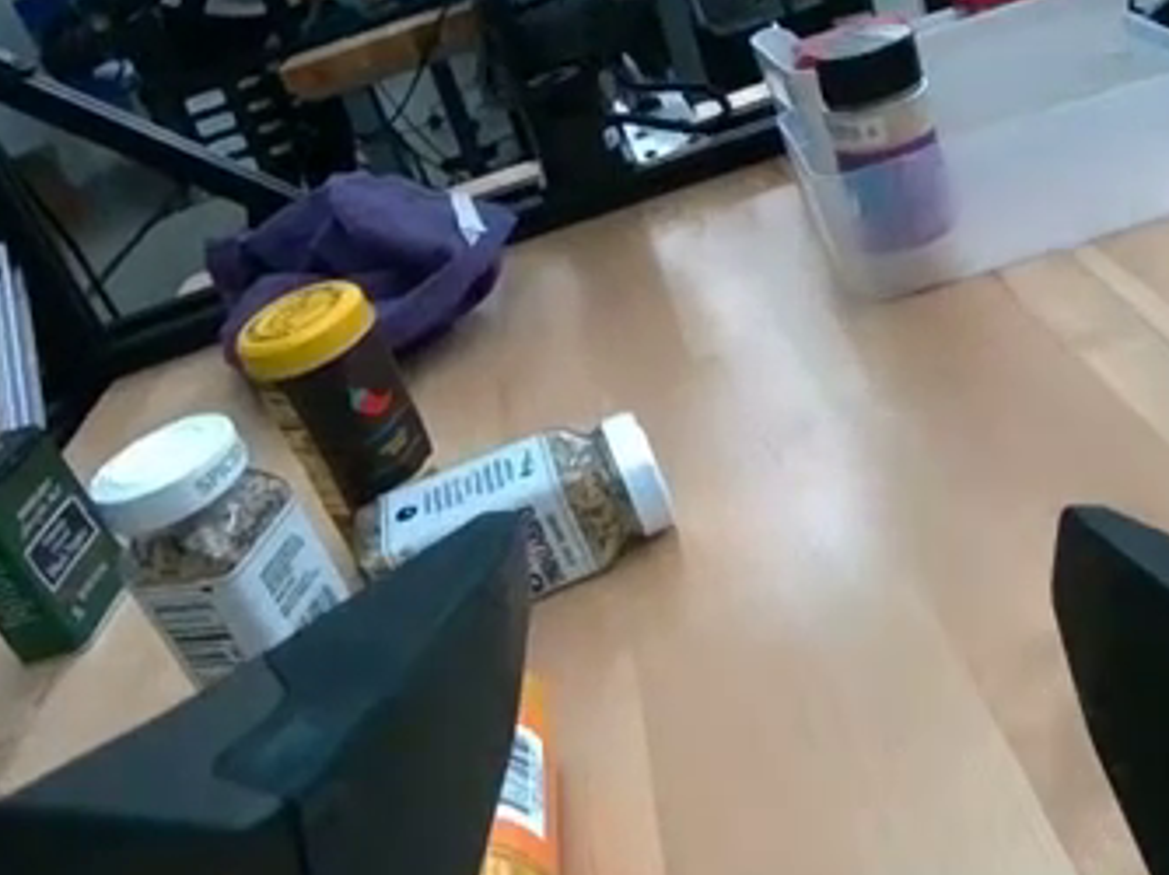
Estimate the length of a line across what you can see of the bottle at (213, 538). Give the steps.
Actual size ≈ 5.4 cm
Edge pixels: (137, 593), (285, 488)
Size in the image = √((285 - 137)² + (593 - 488)²) = 181 px
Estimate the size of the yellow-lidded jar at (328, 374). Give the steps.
Actual size ≈ 8.1 cm
Edge pixels: (284, 298), (394, 486)
Size in the image = √((394 - 284)² + (486 - 298)²) = 218 px
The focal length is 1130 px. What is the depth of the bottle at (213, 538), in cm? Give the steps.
Depth = focal length × actual size / size in the image = 1130 × 5.4 / 181 = 33.7 cm
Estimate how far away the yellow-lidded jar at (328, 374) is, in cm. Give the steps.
Depth = focal length × actual size / size in the image = 1130 × 8.1 / 218 = 42.0 cm
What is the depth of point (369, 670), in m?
0.072
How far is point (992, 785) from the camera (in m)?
0.288
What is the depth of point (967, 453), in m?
0.411
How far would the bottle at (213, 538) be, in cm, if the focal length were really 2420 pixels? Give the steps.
Depth = focal length × actual size / size in the image = 2420 × 5.4 / 181 = 72.2 cm
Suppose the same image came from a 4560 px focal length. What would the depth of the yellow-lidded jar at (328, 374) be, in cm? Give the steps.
Depth = focal length × actual size / size in the image = 4560 × 8.1 / 218 = 169.4 cm
